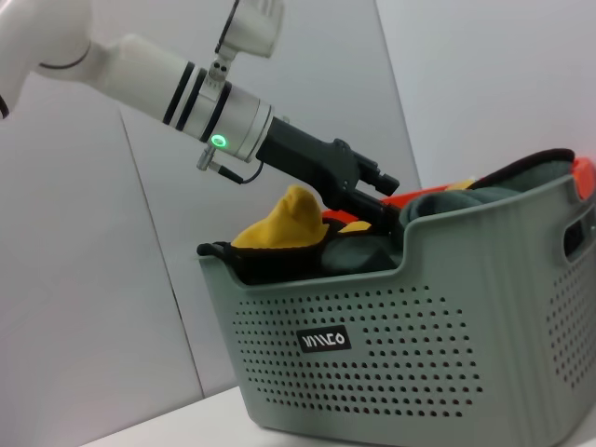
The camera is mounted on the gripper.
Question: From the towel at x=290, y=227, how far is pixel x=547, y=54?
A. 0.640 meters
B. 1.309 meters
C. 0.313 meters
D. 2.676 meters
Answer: C. 0.313 meters

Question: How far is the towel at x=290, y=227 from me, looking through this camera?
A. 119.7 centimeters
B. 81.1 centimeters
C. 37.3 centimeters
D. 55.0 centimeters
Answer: D. 55.0 centimeters

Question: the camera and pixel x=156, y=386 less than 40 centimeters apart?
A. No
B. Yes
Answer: A. No

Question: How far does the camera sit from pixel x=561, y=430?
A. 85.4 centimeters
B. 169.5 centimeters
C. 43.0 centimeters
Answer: C. 43.0 centimeters

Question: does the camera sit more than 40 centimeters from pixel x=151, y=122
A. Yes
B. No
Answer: A. Yes

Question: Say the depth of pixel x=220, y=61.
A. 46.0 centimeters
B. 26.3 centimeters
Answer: A. 46.0 centimeters

